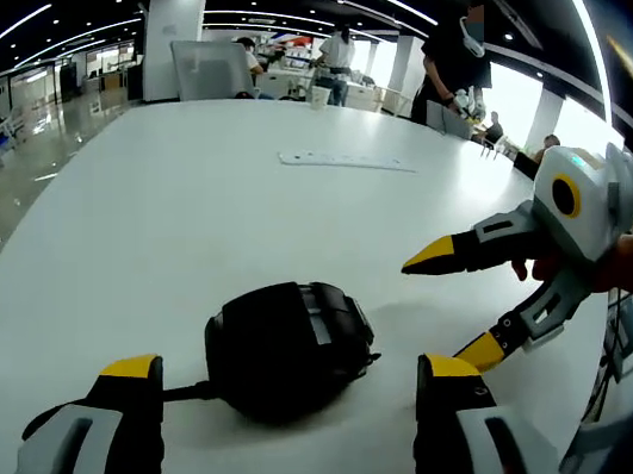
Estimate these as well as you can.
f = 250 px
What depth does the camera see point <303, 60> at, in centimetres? 460.5 centimetres
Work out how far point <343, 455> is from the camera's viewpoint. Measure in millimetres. 116 millimetres
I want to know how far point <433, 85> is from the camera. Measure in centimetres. 123.6 centimetres
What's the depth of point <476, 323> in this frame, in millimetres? 220 millimetres
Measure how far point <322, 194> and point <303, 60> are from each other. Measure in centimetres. 577.0 centimetres
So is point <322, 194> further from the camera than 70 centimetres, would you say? No
